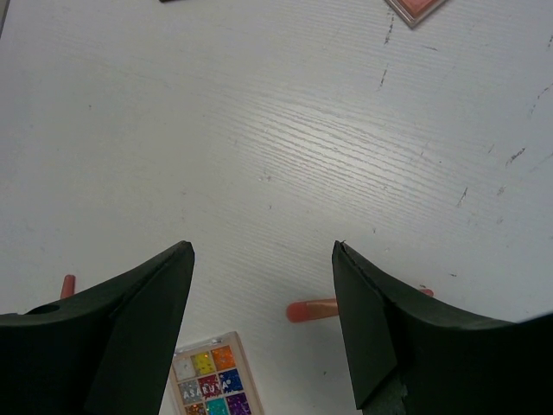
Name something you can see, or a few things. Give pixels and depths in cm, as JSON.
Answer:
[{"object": "coral applicator", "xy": [315, 309], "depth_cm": 25.7}, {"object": "multicolour palette", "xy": [212, 380], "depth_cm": 27.5}]

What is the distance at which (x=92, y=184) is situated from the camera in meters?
0.312

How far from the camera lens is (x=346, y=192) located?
256 millimetres

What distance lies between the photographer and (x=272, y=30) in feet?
0.897

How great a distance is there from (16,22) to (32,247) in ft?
0.746

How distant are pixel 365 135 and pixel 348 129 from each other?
14 mm

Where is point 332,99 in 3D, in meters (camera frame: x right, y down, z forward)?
(0.043, -0.087, 0.261)

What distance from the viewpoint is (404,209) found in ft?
0.807

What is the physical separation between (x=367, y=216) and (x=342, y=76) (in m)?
0.109

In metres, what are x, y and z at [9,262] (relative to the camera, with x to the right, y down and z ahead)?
(-0.268, 0.050, 0.335)

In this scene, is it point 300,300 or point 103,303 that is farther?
point 300,300

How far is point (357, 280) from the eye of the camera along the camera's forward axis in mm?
107

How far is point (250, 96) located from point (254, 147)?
42mm

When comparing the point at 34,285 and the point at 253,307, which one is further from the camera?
the point at 34,285

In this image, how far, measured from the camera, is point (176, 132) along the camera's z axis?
292mm

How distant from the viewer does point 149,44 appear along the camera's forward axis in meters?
0.301

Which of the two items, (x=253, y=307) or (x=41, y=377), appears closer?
(x=41, y=377)

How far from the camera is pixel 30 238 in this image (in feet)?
1.078
